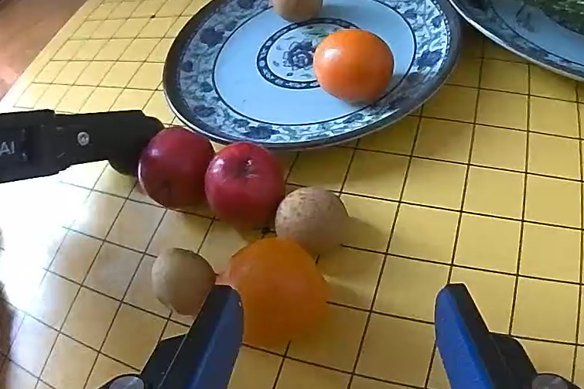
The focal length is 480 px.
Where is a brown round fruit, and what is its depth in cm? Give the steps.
Location: (312, 216)
Edges: (281, 201), (343, 234)
Size in the image = sqrt((343 - 281)**2 + (234 - 201)**2) = 70 px
Physical size ~ 2.4 cm
Depth = focal length * physical size / size in the image = 480 * 2.4 / 70 = 16.5 cm
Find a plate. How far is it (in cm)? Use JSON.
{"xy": [239, 66], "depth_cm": 23.3}
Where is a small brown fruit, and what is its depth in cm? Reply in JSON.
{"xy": [183, 276], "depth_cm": 14.7}
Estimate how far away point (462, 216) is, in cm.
17.1
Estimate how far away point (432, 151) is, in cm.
19.1
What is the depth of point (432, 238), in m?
0.168
